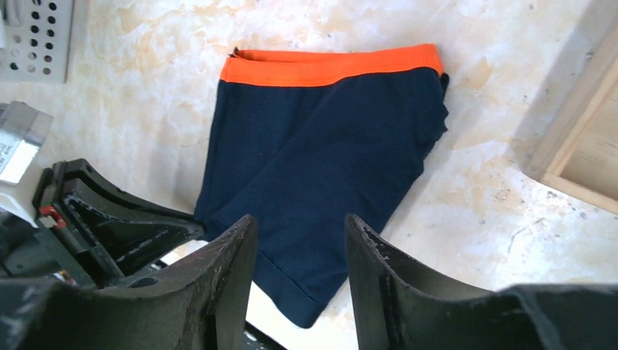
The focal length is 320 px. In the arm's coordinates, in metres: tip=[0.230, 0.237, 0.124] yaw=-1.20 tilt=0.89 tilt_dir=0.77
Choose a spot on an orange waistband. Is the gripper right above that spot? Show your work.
Orange waistband: at (262, 68)
Spot straight below the gripper: (359, 196)
Offset right in the picture ≈ -0.080 m
Offset up in the picture ≈ 0.101 m
Picture right, in the arm's axes = (cos(yaw), sin(yaw)) = (cos(-1.20), sin(-1.20)) = (0.362, -0.932)
Picture up, in the arm's axes = (-sin(yaw), cos(yaw)) = (0.932, 0.362)
Move = offset right * picture right + offset up * picture up = -0.080 * (0.362, -0.932) + 0.101 * (0.932, 0.362) = (0.065, 0.111) m
New position = tip + move = (0.230, 0.237) + (0.065, 0.111) = (0.295, 0.348) m
Distance to move = sqrt(0.065^2 + 0.111^2) = 0.129 m
Lined up (within 0.02 m)? 0.129 >= 0.02, so no
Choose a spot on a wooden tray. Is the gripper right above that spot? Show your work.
Wooden tray: at (589, 174)
Spot straight below the gripper: (359, 196)
Offset right in the picture ≈ 0.139 m
Offset up in the picture ≈ 0.020 m
Picture right, in the arm's axes = (cos(yaw), sin(yaw)) = (cos(-1.20), sin(-1.20)) = (0.362, -0.932)
Picture up, in the arm's axes = (-sin(yaw), cos(yaw)) = (0.932, 0.362)
Move = offset right * picture right + offset up * picture up = 0.139 * (0.362, -0.932) + 0.020 * (0.932, 0.362) = (0.069, -0.122) m
New position = tip + move = (0.230, 0.237) + (0.069, -0.122) = (0.299, 0.115) m
Distance to move = sqrt(0.069^2 + (-0.122)^2) = 0.140 m
Lined up (within 0.02 m)? 0.140 >= 0.02, so no
